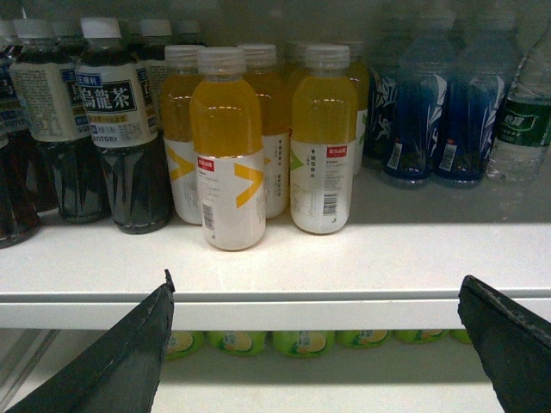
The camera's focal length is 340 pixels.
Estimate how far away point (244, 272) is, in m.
0.324
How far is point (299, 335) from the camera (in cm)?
46.9
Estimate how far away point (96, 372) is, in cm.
6.7
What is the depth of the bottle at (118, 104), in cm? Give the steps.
True size ≈ 20.5 cm
Endpoints: (97, 18), (150, 230)
Size in pixels = √((150 − 97)² + (230 − 18)²) = 219 px
Depth = focal length × true size / size in pixels = 340 × 20.5 / 219 = 31.8 cm
